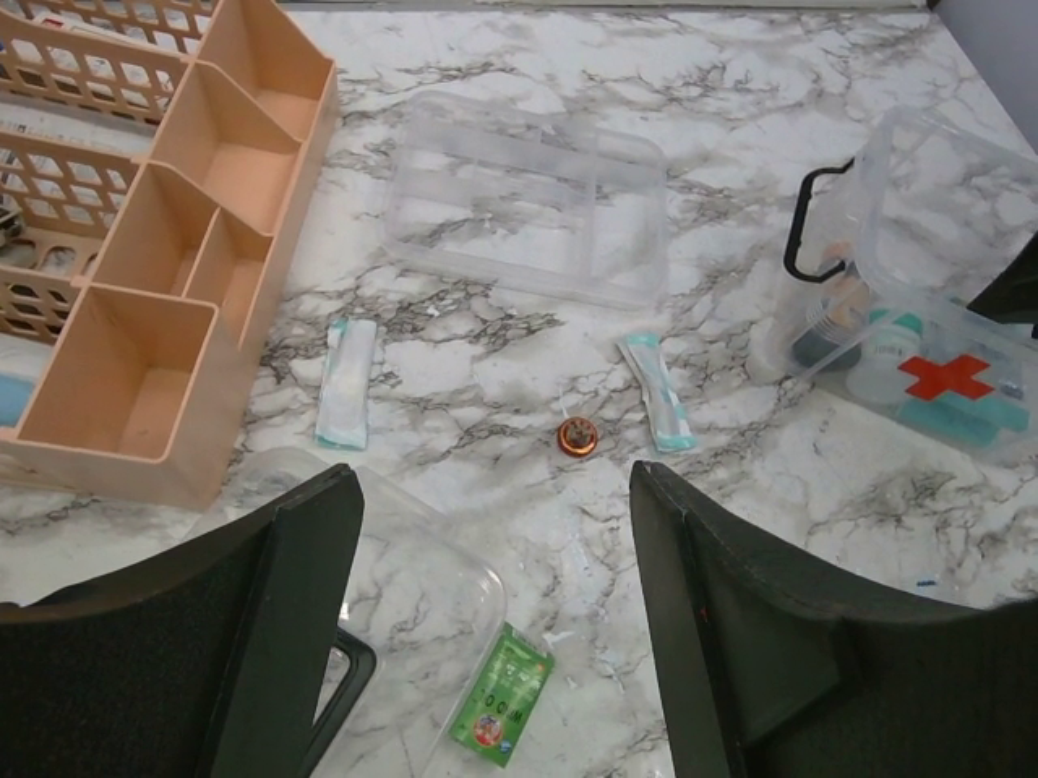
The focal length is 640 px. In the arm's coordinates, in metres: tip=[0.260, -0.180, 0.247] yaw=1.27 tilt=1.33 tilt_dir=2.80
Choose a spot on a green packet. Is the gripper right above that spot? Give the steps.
Green packet: pixel (488, 725)
Going straight down, the gripper lands at: (433, 611)
Gap right in the image ≈ 0.029 m
Gap up in the image ≈ -0.057 m
Image right, in the arm's axes = (cos(yaw), sin(yaw)) = (cos(1.27), sin(1.27)) = (0.296, 0.955)
Image up, in the arm's axes = (-sin(yaw), cos(yaw)) = (-0.955, 0.296)
Move = gap right × image right + gap up × image up = 0.029 × (0.296, 0.955) + (-0.057) × (-0.955, 0.296) = (0.063, 0.011) m
New position = tip + move = (0.260, -0.180) + (0.063, 0.011) = (0.323, -0.169) m
Distance to move = √(0.063² + 0.011²) = 0.064 m
Lined up (within 0.02 m)? 0.064 ≥ 0.02, so no
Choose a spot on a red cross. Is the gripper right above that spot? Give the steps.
Red cross: pixel (952, 376)
Going straight down, the gripper lands at: (433, 611)
Gap right in the image ≈ 0.326 m
Gap up in the image ≈ 0.144 m
Image right, in the arm's axes = (cos(yaw), sin(yaw)) = (cos(1.27), sin(1.27)) = (0.296, 0.955)
Image up, in the arm's axes = (-sin(yaw), cos(yaw)) = (-0.955, 0.296)
Move = gap right × image right + gap up × image up = 0.326 × (0.296, 0.955) + 0.144 × (-0.955, 0.296) = (-0.041, 0.354) m
New position = tip + move = (0.260, -0.180) + (-0.041, 0.354) = (0.219, 0.174) m
Distance to move = √((-0.041)² + 0.354²) = 0.356 m
Lined up (within 0.02 m)? 0.356 ≥ 0.02, so no
